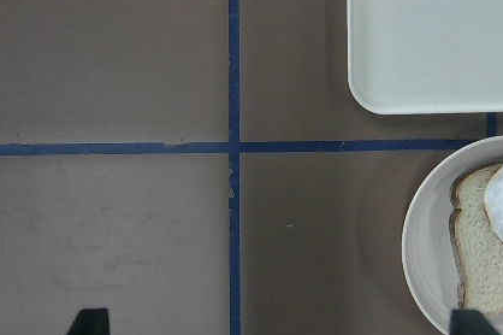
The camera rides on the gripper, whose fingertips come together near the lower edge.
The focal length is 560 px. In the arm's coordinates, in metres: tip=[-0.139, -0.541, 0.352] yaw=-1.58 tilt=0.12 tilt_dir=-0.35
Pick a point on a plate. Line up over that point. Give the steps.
Plate: pixel (427, 253)
Where the gripper would land: (233, 187)
Offset right in the picture ≈ 0.177 m
Offset up in the picture ≈ -0.064 m
Picture right, in the arm's axes = (cos(yaw), sin(yaw)) = (cos(-1.58), sin(-1.58)) = (-0.009, -1.000)
Picture up, in the arm's axes = (-sin(yaw), cos(yaw)) = (1.000, -0.009)
Move = offset right × picture right + offset up × picture up = 0.177 × (-0.009, -1.000) + (-0.064) × (1.000, -0.009) = (-0.066, -0.176) m
Goal = tip + move = (-0.139, -0.541) + (-0.066, -0.176) = (-0.205, -0.717) m
Length of the move = √((-0.066)² + (-0.176)²) = 0.188 m
Lined up to begin with (within 0.02 m)? 0.188 ≥ 0.02, so no
